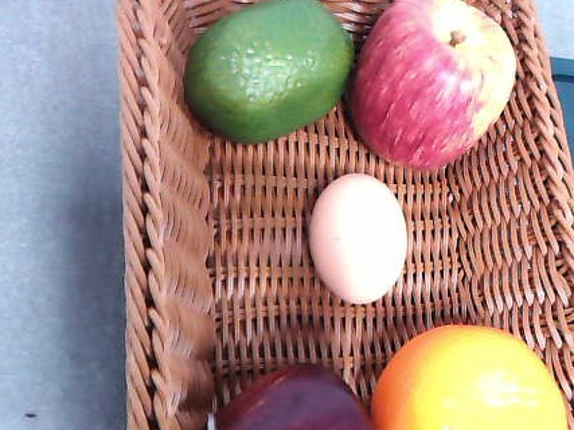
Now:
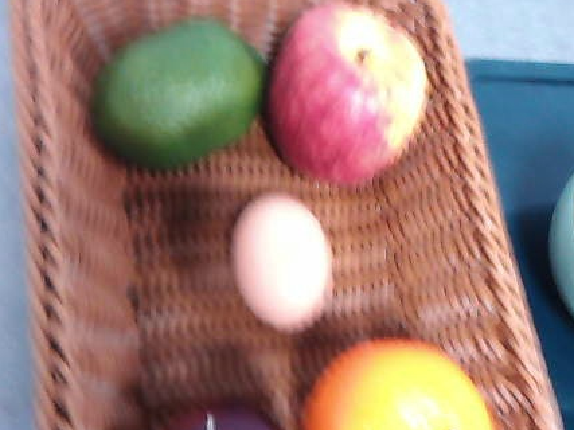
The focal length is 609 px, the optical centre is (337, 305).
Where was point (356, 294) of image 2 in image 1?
[425, 280]
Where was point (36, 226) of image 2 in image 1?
[137, 182]
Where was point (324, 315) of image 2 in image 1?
[394, 297]
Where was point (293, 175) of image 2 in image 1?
[372, 157]
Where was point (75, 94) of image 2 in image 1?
[172, 62]
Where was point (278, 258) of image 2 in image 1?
[360, 235]
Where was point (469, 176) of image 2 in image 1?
[553, 168]
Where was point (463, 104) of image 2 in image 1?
[548, 96]
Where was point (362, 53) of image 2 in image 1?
[459, 37]
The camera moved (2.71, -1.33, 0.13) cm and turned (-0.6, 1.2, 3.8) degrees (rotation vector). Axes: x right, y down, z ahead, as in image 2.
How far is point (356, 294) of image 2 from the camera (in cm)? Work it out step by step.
Match in image 1: (425, 280)
Lens distortion: small
Corrected for the turn = (425, 280) rotated by (0.6, -1.2, -3.8) degrees = (410, 268)
Parallax in x = 410 − 356 = 54 px
Pixels from centre = 410 − 337 = 73 px
Depth = (focal length × move right − pixels from centre × move ahead) ÷ parallax = (609 × 2.71 − 73 × 0.13) ÷ 54 = (1650.39 − 9.49) ÷ 54 = 1640.9 ÷ 54 = 30.4 cm
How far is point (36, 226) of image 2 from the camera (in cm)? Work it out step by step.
Match in image 1: (137, 182)
Lens distortion: small
Corrected for the turn = (137, 182) rotated by (0.6, -1.2, -3.8) degrees = (114, 189)
Parallax in x = 114 − 36 = 78 px
Pixels from centre = 114 − 337 = -223 px
Depth = (focal length × move right − pixels from centre × move ahead) ÷ parallax = (609 × 2.71 − (-223) × 0.13) ÷ 78 = (1650.39 − (-28.99)) ÷ 78 = 1679.38 ÷ 78 = 21.5 cm
